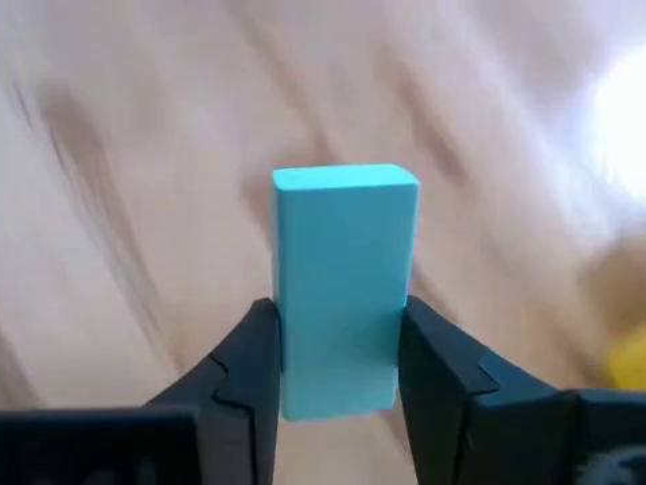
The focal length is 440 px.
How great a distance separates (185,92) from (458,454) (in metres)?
0.150

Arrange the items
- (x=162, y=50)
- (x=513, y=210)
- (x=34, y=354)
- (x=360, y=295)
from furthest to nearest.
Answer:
(x=513, y=210) > (x=162, y=50) > (x=34, y=354) > (x=360, y=295)

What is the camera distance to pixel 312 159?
0.169 meters

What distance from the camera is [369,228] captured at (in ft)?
0.308

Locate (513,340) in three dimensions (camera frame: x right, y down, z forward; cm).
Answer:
(7.4, 3.8, 17.5)

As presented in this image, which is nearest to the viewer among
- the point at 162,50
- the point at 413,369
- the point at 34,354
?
the point at 413,369

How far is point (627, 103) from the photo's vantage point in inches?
8.36

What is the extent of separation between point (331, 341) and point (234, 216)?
0.072 metres

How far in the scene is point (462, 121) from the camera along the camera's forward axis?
18.9 centimetres

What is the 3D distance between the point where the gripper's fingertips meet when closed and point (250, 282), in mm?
54

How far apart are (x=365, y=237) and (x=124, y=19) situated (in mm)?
137

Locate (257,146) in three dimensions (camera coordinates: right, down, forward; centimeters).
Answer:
(-2.5, -3.7, 16.5)

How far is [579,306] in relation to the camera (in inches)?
7.29

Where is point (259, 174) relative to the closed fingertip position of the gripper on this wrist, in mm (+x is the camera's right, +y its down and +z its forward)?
(-27, -44, 53)

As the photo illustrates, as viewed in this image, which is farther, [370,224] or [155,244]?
[155,244]

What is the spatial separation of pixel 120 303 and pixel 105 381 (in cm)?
2.6

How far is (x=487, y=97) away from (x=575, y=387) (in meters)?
0.124

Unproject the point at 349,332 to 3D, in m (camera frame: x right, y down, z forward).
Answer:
(0.006, 0.021, 0.104)

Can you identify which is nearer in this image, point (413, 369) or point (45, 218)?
point (413, 369)

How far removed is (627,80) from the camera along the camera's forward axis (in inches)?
8.47

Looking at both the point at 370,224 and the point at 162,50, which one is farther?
the point at 162,50

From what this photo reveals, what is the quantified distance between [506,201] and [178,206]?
0.433 feet

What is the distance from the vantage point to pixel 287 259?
93mm

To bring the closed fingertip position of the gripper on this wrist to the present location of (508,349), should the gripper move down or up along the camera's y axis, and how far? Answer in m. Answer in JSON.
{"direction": "down", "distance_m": 0.023}

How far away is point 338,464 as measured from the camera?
15.0 centimetres

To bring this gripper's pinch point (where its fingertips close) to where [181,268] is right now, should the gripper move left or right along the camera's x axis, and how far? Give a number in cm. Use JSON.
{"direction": "left", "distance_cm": 5.3}

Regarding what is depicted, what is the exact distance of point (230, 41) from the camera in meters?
0.170
